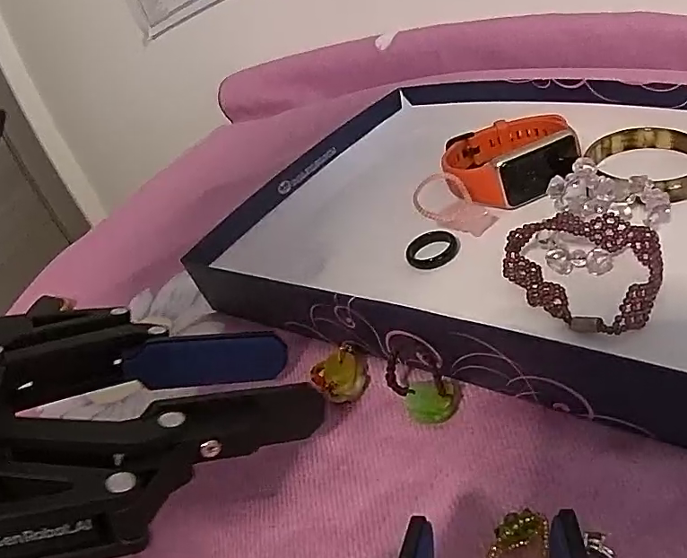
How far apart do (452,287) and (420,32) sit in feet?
1.012

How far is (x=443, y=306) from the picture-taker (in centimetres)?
20.1

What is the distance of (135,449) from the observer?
4.96 inches

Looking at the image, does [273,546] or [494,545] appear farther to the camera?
[273,546]

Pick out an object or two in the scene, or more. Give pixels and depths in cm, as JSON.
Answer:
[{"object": "shallow navy cardboard tray", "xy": [665, 396], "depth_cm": 11.0}]

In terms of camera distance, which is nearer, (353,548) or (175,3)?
(353,548)

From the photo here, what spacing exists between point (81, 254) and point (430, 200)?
35.0 cm

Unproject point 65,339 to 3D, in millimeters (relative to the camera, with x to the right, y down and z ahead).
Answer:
(-101, 16, 181)

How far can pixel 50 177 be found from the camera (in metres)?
1.306

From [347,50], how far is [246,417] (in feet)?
1.390

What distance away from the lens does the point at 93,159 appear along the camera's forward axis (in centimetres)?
121.8

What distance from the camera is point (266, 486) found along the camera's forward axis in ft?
0.561

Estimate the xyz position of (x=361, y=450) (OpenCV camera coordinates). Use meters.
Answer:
(0.005, 0.053, 0.165)

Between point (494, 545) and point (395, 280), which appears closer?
point (494, 545)

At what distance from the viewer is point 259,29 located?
22.64 inches

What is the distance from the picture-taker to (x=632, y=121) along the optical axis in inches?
9.57

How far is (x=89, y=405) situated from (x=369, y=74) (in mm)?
357

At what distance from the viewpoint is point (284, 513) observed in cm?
15.9
